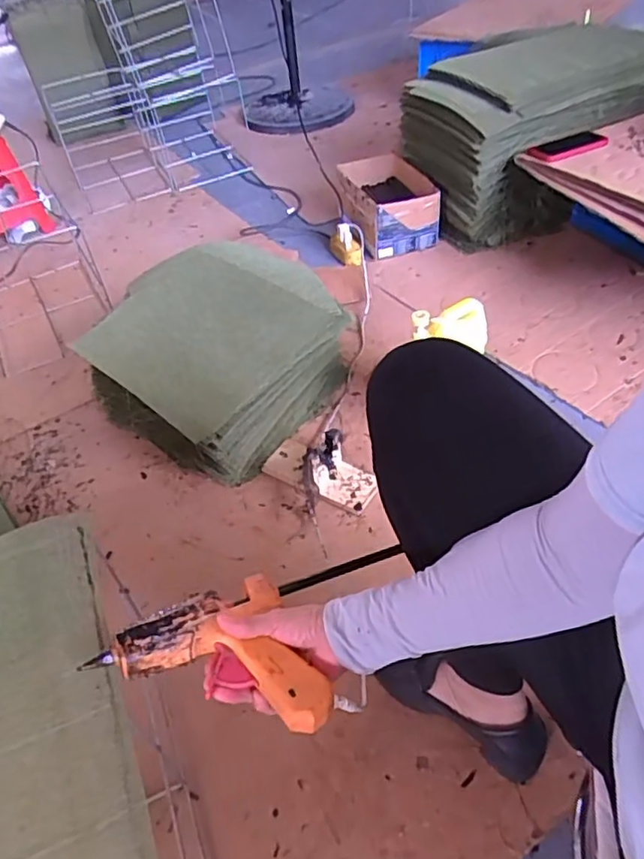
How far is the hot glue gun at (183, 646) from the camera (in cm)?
52.1
